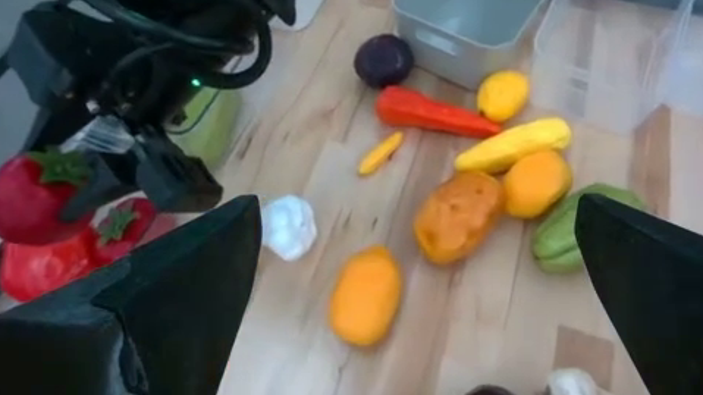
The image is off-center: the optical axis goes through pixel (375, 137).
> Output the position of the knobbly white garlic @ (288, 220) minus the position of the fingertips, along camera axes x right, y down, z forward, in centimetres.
[-8.7, 5.5, 30.9]
